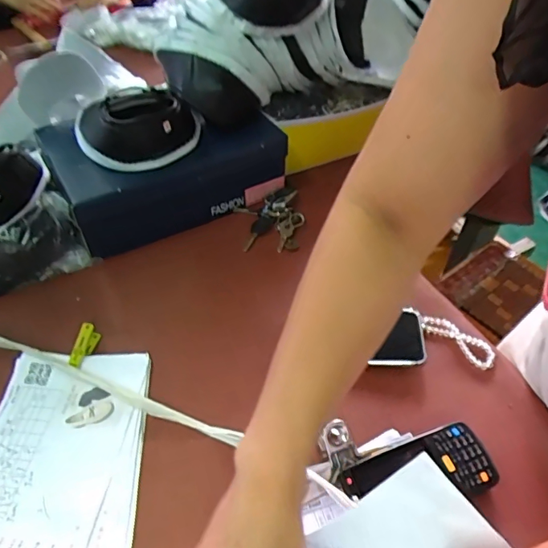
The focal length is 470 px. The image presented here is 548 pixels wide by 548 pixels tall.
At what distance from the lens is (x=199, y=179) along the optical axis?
26.13 inches

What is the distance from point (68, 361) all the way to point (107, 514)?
180 mm

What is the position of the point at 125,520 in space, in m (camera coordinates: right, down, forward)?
(-0.140, 0.233, 0.440)

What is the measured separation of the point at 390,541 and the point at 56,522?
0.998 feet

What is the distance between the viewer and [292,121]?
0.733m

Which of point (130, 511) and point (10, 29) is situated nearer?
point (130, 511)

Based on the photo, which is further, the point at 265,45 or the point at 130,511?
the point at 265,45

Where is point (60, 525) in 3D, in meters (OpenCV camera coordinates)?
(-0.199, 0.234, 0.434)

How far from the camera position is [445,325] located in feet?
1.858

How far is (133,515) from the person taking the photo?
444 millimetres

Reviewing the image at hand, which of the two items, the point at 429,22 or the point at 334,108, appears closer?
the point at 429,22

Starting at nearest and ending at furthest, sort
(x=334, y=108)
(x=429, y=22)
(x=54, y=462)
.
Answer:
(x=429, y=22) < (x=54, y=462) < (x=334, y=108)

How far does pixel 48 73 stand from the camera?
746 millimetres

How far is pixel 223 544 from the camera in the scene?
336mm

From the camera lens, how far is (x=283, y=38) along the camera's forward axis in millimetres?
735

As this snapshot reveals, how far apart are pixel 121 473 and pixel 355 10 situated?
813 millimetres

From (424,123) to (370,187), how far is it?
6.4cm

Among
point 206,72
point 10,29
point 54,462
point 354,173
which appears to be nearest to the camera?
point 354,173

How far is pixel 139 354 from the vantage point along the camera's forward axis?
21.67 inches

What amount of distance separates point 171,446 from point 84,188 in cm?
34.3

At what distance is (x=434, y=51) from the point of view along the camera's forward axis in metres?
0.259

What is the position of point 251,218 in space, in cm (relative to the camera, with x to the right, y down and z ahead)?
(-3.4, -8.4, 70.7)

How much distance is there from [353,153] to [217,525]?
2.223 feet
